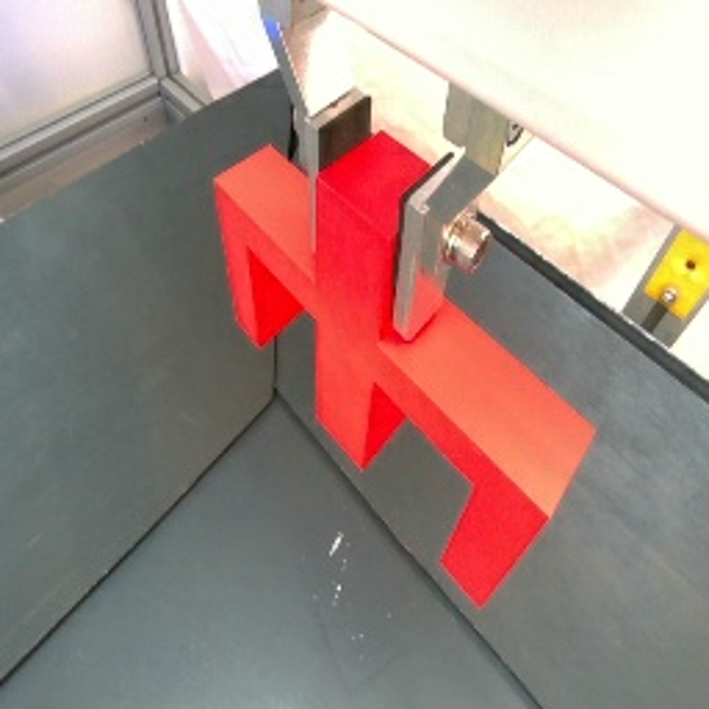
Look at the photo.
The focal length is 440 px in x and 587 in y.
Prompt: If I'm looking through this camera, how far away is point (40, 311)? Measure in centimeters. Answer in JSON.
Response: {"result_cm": 31.5}

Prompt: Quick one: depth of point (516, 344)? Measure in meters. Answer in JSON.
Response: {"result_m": 0.333}

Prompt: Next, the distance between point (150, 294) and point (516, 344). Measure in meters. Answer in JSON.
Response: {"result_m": 0.296}

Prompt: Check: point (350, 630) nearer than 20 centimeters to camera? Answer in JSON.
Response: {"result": false}

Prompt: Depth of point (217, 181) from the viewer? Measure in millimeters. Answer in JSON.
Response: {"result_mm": 189}

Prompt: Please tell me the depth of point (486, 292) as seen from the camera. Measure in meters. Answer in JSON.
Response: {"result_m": 0.343}

